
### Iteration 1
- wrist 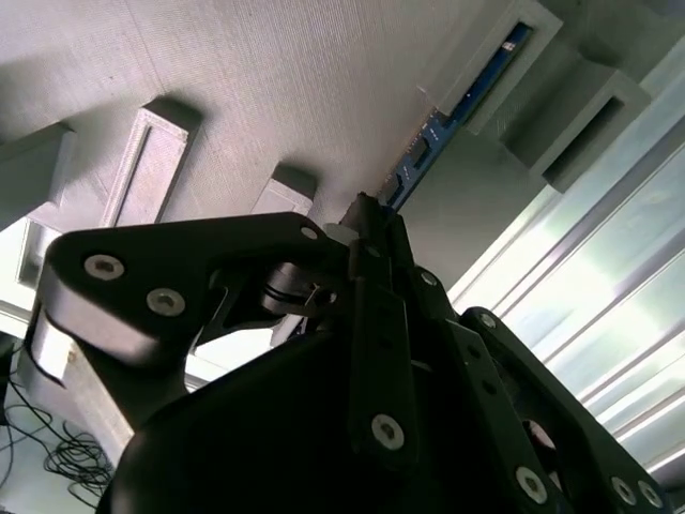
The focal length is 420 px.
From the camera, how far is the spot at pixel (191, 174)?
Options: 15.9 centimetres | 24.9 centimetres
15.9 centimetres

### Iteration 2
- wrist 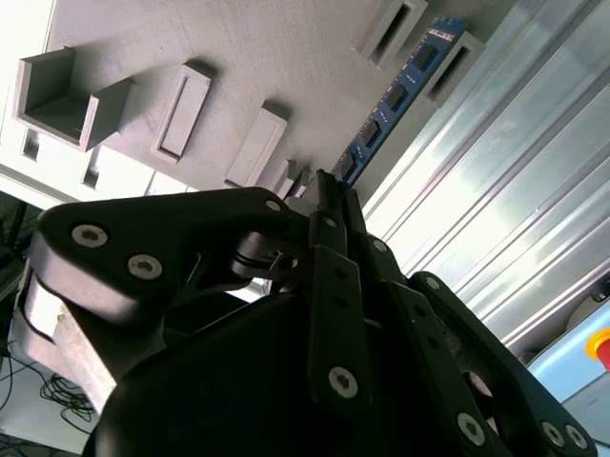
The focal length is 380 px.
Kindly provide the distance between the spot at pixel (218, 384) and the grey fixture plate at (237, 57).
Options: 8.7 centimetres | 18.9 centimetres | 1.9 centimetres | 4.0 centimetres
18.9 centimetres
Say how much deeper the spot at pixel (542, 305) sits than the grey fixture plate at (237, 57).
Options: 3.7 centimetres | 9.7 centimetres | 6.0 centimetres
9.7 centimetres

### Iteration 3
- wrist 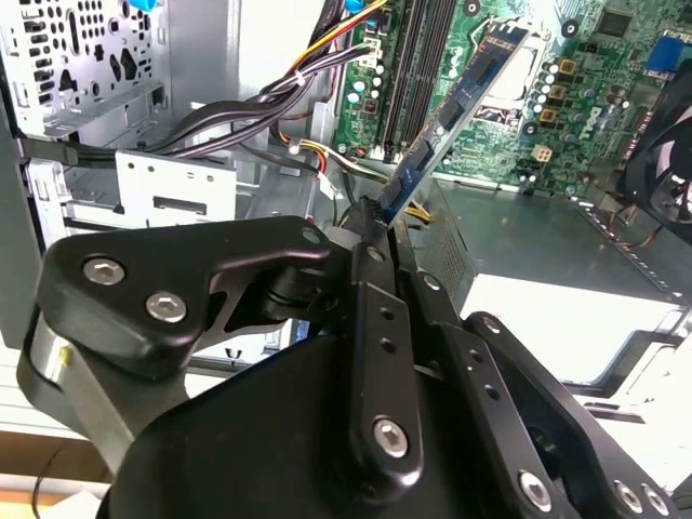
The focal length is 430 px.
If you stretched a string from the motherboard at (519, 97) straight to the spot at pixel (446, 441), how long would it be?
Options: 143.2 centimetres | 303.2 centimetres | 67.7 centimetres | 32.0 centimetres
32.0 centimetres
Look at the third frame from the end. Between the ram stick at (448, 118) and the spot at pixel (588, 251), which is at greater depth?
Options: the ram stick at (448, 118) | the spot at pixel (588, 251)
the spot at pixel (588, 251)
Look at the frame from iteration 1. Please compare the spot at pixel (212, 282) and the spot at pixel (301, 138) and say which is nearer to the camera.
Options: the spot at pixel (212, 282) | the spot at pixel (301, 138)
the spot at pixel (212, 282)

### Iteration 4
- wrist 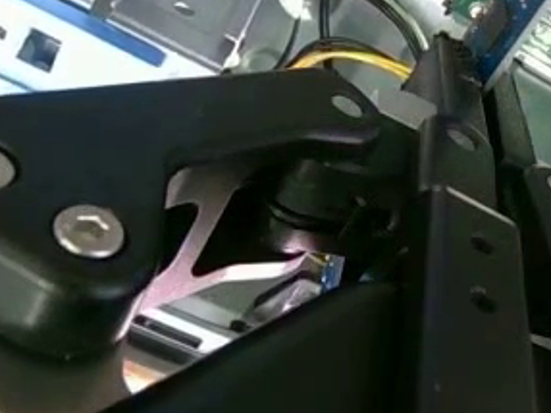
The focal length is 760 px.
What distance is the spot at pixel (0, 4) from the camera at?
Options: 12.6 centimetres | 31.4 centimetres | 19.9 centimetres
19.9 centimetres
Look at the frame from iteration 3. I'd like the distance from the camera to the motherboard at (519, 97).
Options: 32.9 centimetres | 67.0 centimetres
32.9 centimetres
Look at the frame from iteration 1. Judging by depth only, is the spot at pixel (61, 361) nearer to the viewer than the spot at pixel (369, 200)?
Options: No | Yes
Yes
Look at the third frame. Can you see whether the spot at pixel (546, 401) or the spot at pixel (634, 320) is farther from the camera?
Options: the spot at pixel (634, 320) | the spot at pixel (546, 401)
the spot at pixel (634, 320)
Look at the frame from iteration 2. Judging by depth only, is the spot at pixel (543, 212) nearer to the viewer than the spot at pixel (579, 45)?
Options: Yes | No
No
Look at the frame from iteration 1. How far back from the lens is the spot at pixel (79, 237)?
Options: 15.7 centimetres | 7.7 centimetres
7.7 centimetres
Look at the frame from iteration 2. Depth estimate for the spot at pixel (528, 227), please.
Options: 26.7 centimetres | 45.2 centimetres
26.7 centimetres
